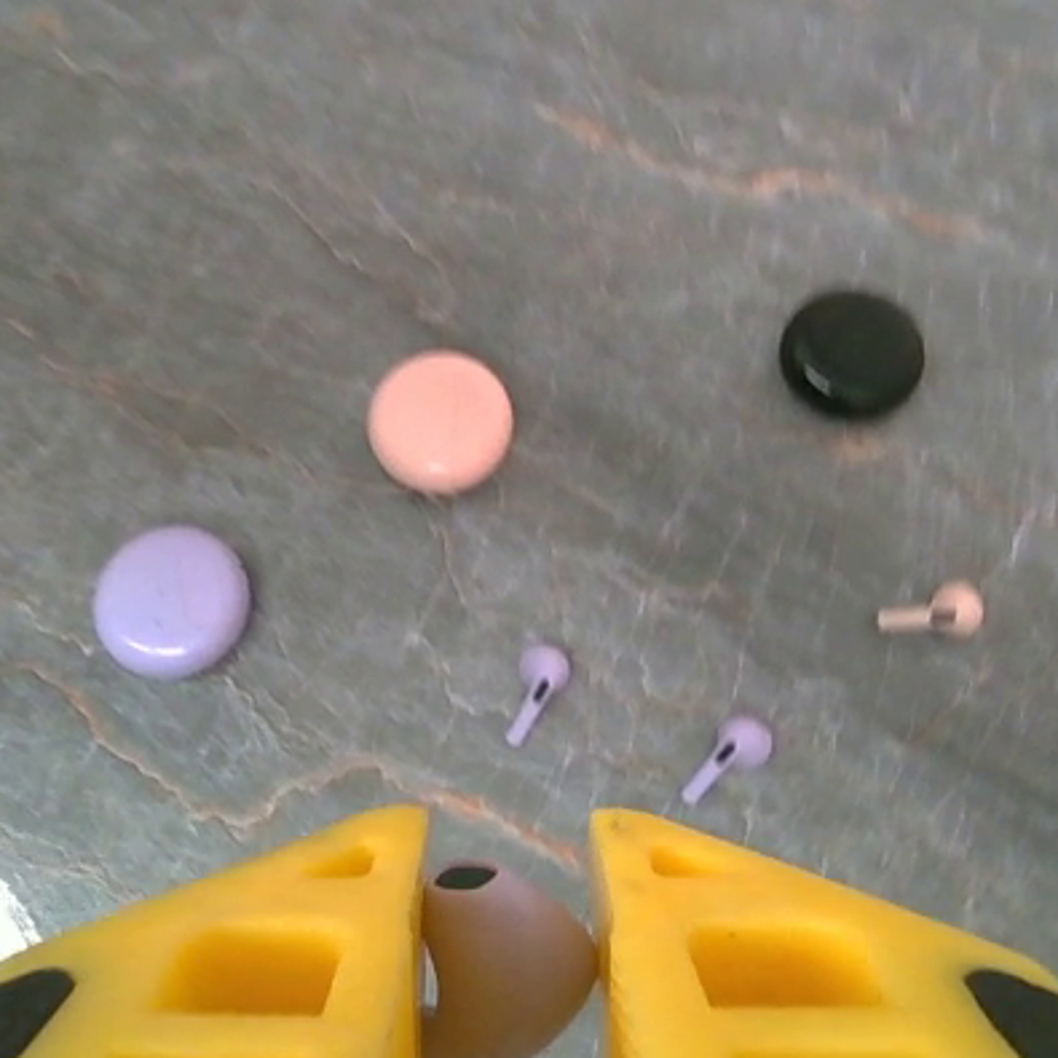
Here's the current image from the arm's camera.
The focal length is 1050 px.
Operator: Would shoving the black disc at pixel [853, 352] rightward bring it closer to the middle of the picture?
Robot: No
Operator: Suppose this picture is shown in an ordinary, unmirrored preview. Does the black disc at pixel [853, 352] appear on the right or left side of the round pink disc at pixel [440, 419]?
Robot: Right
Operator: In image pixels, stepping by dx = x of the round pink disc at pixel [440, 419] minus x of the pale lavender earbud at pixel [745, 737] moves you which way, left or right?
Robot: Left
